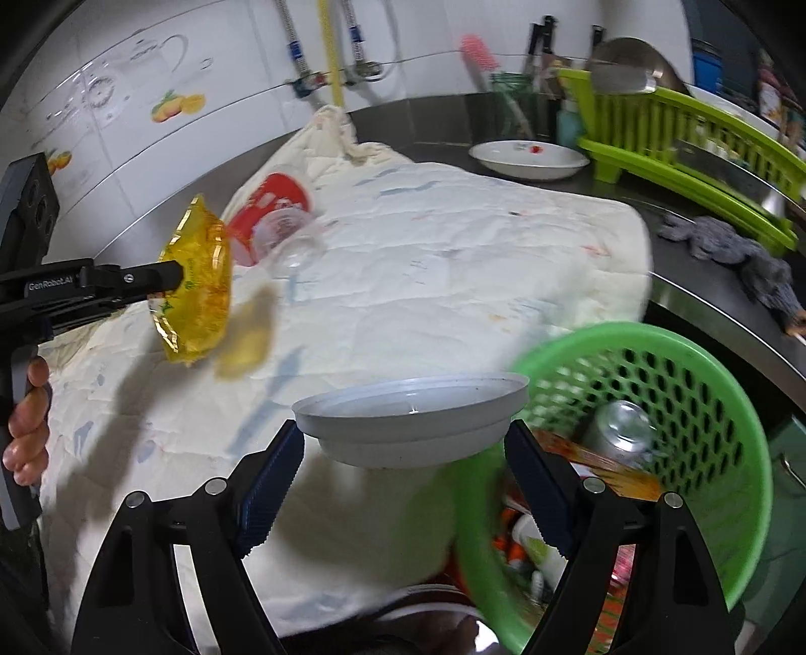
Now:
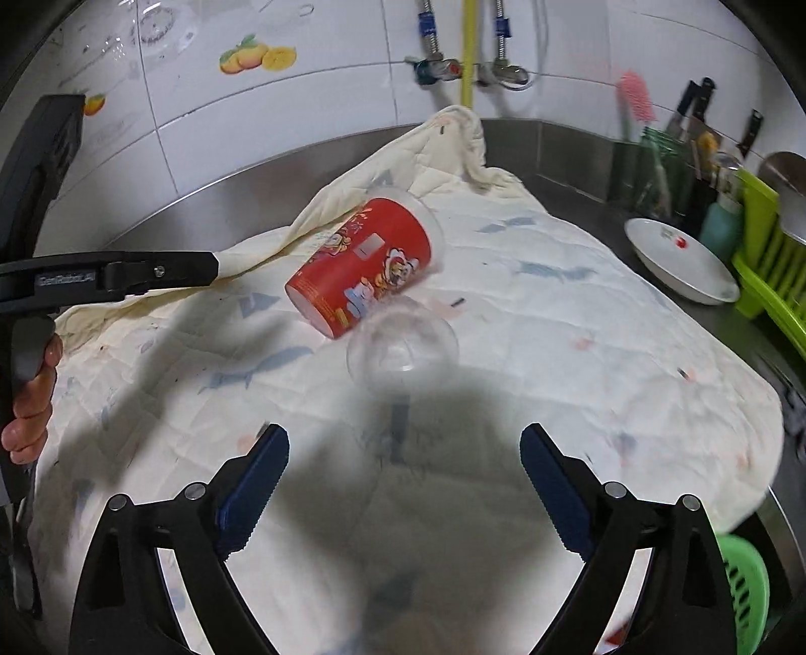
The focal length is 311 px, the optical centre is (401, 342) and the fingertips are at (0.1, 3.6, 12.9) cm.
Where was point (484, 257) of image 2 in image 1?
[355, 198]
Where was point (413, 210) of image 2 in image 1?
[294, 176]
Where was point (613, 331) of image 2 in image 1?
[450, 206]
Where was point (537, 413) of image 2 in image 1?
[382, 254]
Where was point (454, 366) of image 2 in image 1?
[327, 250]
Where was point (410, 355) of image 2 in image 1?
[300, 255]
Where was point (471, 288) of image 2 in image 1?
[343, 214]
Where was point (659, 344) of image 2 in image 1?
[492, 203]
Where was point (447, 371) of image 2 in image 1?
[322, 254]
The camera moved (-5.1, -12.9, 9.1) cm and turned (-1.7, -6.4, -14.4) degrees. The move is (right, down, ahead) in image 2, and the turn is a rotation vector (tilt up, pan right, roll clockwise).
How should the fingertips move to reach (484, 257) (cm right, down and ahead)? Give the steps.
Match in image 1: (355, 198)
Lens distortion: too large to triangulate
Depth by eye ≈ 29.6 cm
Right of the camera ≈ 8.3 cm
Down from the camera ≈ -8.5 cm
Offset = (right, down, depth) − fingertips = (8.3, -8.5, 29.6) − (0.1, 3.6, 12.9) = (8.2, -12.1, 16.7) cm
Would closing now pinch that exact spot? no
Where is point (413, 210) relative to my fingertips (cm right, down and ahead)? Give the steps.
Match in image 1: (294, 176)
Lens distortion: too large to triangulate
Depth by eye ≈ 22.2 cm
Right of the camera ≈ 0.9 cm
Down from the camera ≈ -10.1 cm
Offset = (right, down, depth) − fingertips = (0.9, -10.1, 22.2) − (0.1, 3.6, 12.9) = (0.8, -13.7, 9.3) cm
Would closing now pinch that exact spot? no
